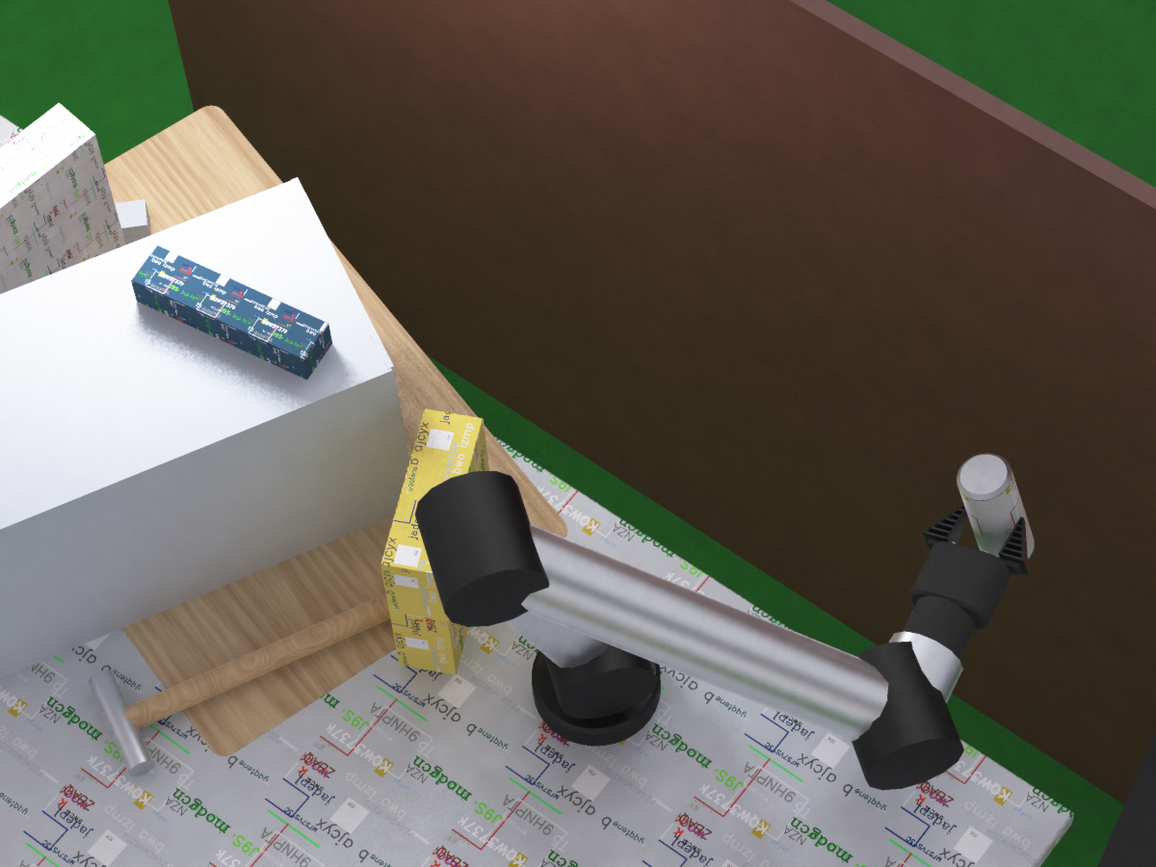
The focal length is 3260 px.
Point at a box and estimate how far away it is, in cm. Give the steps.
Position in the image: (232, 312)
Endpoints: (139, 269), (324, 354)
Apparent span = √((324 − 139)² + (354 − 269)²) = 204 px
Real span ≈ 20.0 cm
Depth = focal length × real span ÷ apparent span = 3260 × 20.0 ÷ 204 = 319.6 cm
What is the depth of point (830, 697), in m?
2.988
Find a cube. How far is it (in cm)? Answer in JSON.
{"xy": [134, 220], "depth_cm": 348.6}
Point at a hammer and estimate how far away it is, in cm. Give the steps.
Position in the image: (219, 680)
Endpoints: (109, 728), (386, 604)
Apparent span = √((386 − 109)² + (728 − 604)²) = 303 px
Real span ≈ 29.8 cm
Depth = focal length × real span ÷ apparent span = 3260 × 29.8 ÷ 303 = 320.6 cm
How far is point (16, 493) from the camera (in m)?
3.051
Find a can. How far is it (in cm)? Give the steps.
Position in the image: (991, 501)
Endpoints: (969, 518), (1020, 501)
Apparent span = √((1020 − 969)² + (518 − 501)²) = 54 px
Real span ≈ 5.1 cm
Depth = focal length × real span ÷ apparent span = 3260 × 5.1 ÷ 54 = 307.9 cm
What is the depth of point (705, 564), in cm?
411.1
